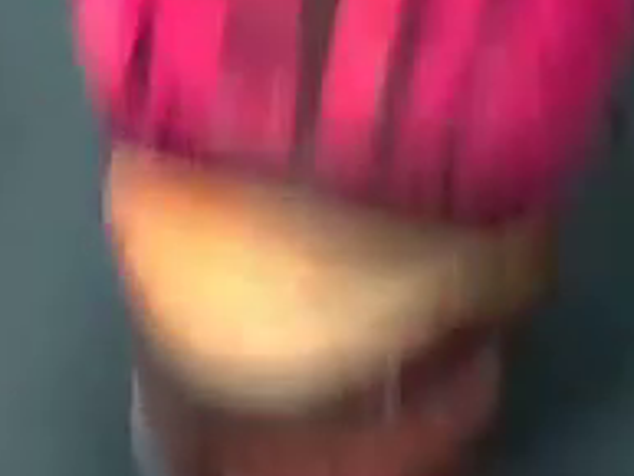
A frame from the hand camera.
- viewer distance to the surface at [37, 60]: 11 inches
- measured distance the surface at [21, 421] to the surface at [37, 60]: 4 inches
- line length the surface at [629, 326] to the surface at [64, 379]: 5 inches
- the surface at [21, 421] camera depth: 9 inches
